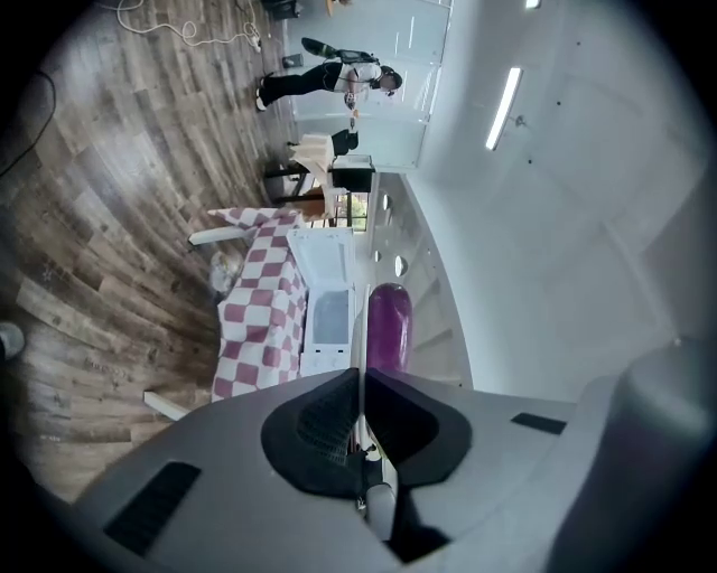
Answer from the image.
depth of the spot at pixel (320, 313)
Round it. It's about 0.82 m away.
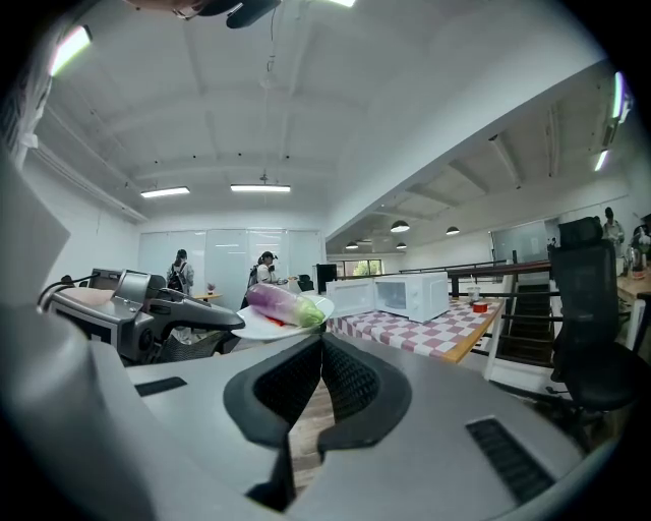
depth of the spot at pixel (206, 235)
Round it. It's about 3.45 m away.
